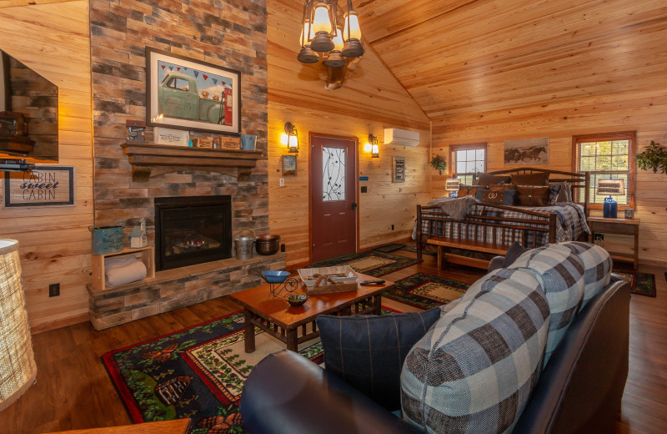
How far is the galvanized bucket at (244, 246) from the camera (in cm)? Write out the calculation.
Edges: (244, 236), (244, 260)
Actual size ≈ 29.4 cm
Apparent size = 260 - 236 = 24 px
Focal length ≈ 340 px
Depth = focal length * actual size / apparent size = 340 * 29.4 / 24 = 416.5 cm
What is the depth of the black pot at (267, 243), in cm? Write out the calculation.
Edges: (254, 245), (280, 245)
Actual size ≈ 32.4 cm
Apparent size = 280 - 254 = 26 px
Depth = focal length * actual size / apparent size = 340 * 32.4 / 26 = 423.7 cm
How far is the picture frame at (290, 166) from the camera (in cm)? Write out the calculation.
Edges: (289, 155), (289, 175)
Actual size ≈ 29.3 cm
Apparent size = 175 - 155 = 20 px
Depth = focal length * actual size / apparent size = 340 * 29.3 / 20 = 498.1 cm
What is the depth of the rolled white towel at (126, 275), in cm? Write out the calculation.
Edges: (105, 280), (146, 268)
Actual size ≈ 39.7 cm
Apparent size = sqrt((146 - 105)^2 + (280 - 268)^2) = 43 px
Depth = focal length * actual size / apparent size = 340 * 39.7 / 43 = 313.9 cm
